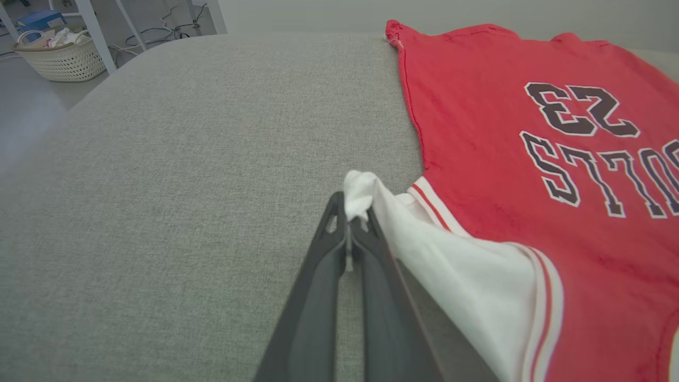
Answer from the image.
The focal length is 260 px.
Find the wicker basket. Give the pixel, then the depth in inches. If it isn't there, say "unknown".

(61, 55), 35.8 inches

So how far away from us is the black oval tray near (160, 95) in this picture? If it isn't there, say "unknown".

unknown

